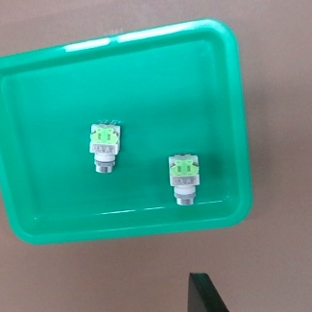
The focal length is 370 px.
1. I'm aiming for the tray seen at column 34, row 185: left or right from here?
left
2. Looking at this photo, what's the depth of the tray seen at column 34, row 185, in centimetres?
54.7 cm
